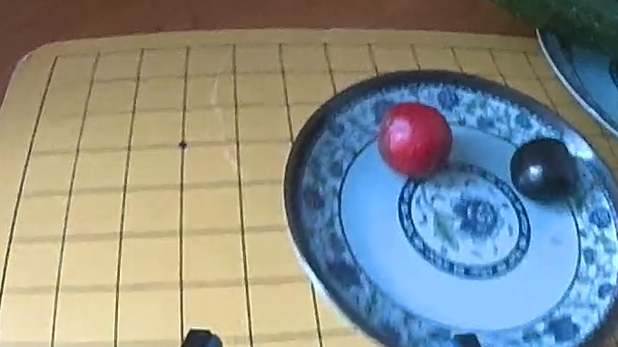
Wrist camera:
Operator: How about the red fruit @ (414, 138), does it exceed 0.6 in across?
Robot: yes
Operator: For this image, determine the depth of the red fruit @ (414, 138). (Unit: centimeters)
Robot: Looks like 20.9 cm.
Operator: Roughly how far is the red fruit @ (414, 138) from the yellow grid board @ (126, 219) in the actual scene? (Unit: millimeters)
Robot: It's about 116 mm.
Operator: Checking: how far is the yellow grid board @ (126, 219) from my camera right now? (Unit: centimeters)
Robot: 20.6 cm.
